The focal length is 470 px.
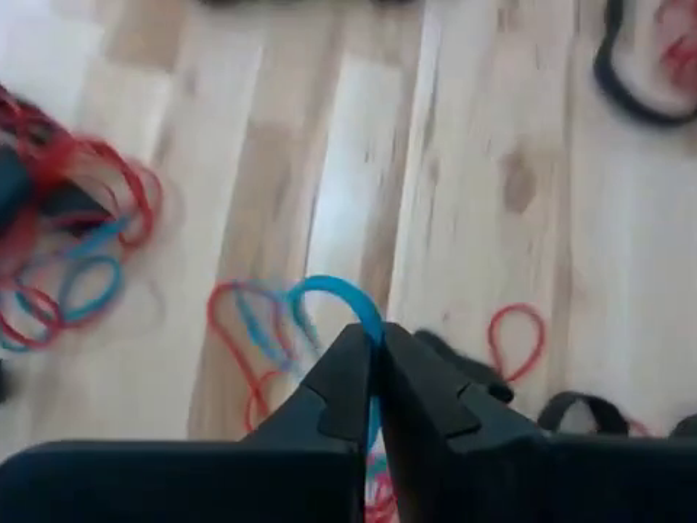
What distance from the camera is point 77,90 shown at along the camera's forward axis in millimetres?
240

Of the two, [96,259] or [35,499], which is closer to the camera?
[35,499]

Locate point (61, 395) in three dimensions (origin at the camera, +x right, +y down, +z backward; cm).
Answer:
(-13.4, 6.3, -21.3)

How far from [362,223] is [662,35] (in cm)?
22.5

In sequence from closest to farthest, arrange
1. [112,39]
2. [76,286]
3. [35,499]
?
[35,499] → [76,286] → [112,39]

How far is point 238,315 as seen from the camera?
0.755ft

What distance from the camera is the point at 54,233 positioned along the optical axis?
21.7 cm

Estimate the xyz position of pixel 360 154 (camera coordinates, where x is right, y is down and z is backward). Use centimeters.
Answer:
(0.6, -5.7, -25.5)

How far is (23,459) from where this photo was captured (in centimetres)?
3.3

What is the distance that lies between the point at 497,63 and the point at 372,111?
8.2 cm

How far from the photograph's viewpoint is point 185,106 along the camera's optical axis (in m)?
0.25

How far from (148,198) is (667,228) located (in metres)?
0.28

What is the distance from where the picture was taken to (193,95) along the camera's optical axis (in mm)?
248

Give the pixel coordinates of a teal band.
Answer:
(357, 302)

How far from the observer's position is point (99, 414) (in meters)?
0.21

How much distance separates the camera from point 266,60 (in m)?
0.26

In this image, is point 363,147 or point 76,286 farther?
point 363,147

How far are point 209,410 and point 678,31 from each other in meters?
0.35
